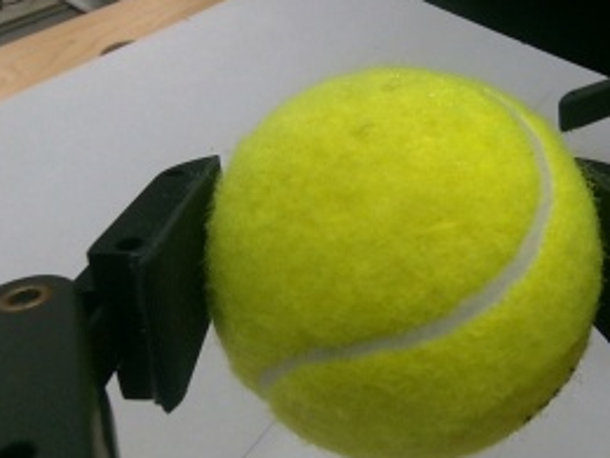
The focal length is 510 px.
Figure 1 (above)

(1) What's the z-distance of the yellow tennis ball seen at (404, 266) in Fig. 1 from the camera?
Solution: 2 inches.
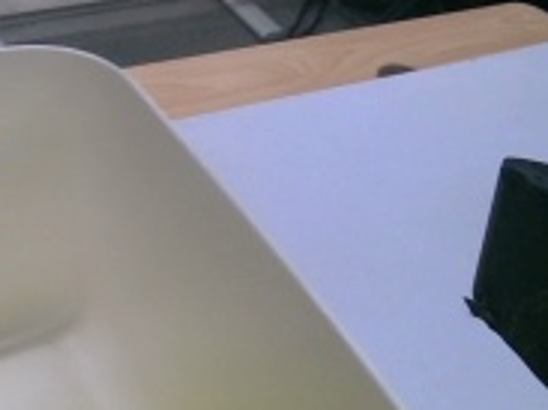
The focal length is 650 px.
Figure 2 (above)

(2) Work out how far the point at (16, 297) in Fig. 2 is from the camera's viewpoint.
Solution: 11 inches.
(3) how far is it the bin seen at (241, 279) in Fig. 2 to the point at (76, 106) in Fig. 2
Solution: 4 inches.
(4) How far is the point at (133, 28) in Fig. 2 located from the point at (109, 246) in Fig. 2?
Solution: 67 inches.
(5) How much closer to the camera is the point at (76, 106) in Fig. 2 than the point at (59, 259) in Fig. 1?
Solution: 2 inches.
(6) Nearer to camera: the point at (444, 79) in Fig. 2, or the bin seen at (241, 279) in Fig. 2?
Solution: The bin seen at (241, 279) in Fig. 2.
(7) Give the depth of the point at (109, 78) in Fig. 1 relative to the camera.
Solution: 16 inches.
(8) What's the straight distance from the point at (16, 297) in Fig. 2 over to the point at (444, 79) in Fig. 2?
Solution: 16 inches.
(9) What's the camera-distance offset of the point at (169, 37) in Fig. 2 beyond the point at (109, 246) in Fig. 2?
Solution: 62 inches.
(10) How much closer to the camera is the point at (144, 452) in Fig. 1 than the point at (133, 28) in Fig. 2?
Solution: 63 inches.
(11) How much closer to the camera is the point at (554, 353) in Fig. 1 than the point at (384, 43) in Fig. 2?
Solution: 23 inches.
